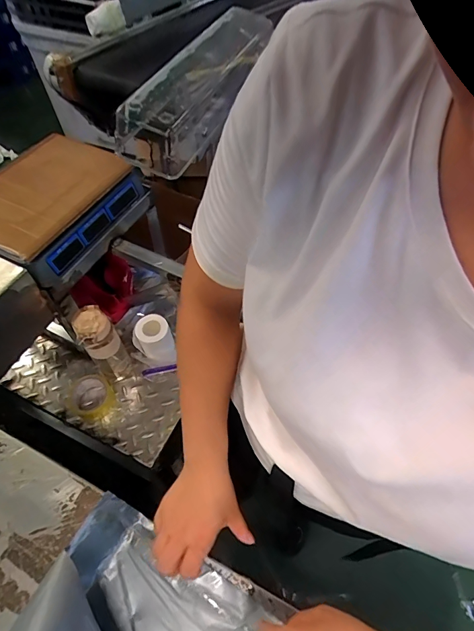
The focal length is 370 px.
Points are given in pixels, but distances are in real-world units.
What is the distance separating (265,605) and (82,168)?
0.967m

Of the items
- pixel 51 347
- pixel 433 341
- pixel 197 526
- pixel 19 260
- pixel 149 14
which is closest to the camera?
pixel 433 341

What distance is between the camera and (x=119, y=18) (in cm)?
105.7

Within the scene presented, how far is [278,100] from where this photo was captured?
0.206 m

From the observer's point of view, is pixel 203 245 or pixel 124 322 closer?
pixel 203 245

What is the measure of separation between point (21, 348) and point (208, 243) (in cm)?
53.9

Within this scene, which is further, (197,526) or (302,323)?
(197,526)

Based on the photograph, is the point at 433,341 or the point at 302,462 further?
the point at 302,462

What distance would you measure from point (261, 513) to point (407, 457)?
3.413 feet

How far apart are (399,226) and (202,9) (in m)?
1.724

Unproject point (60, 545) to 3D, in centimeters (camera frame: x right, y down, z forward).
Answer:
(-22.4, 29.2, 47.6)

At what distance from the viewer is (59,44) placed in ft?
5.599

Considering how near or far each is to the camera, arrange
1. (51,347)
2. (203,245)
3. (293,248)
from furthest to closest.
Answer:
(51,347) > (203,245) > (293,248)

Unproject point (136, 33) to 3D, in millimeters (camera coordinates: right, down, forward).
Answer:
(-316, -889, 1171)

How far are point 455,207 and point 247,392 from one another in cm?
28.5

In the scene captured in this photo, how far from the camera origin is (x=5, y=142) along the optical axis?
75.83 inches

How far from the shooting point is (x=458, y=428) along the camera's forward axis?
214 millimetres

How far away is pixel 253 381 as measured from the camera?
1.353 ft

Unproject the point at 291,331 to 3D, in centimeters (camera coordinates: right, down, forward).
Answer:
(3.8, 1.1, 26.1)

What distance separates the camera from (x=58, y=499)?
506mm

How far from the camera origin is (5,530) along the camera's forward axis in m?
0.485

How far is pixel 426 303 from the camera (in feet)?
0.687

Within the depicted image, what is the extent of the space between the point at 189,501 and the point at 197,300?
0.234 meters
